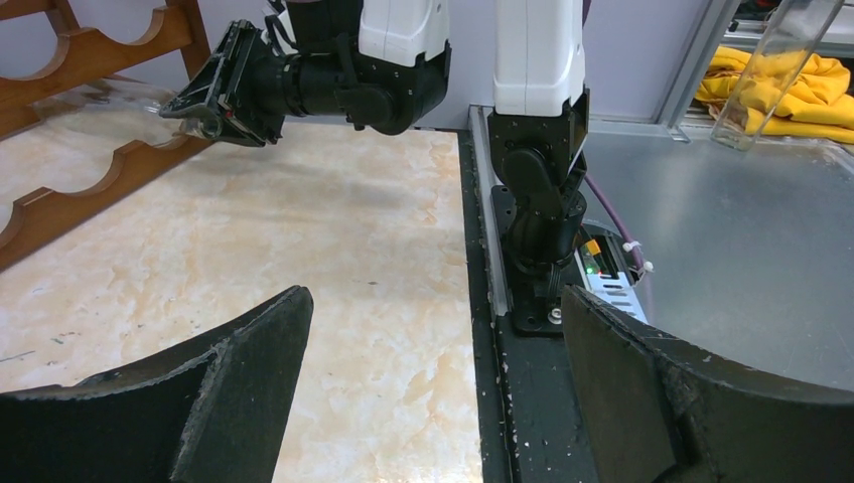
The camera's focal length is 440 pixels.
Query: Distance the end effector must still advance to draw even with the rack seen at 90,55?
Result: roughly 28 cm
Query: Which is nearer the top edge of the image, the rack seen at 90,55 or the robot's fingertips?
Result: the rack seen at 90,55
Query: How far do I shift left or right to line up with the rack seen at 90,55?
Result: 30 cm left
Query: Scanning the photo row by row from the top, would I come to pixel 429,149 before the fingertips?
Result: yes
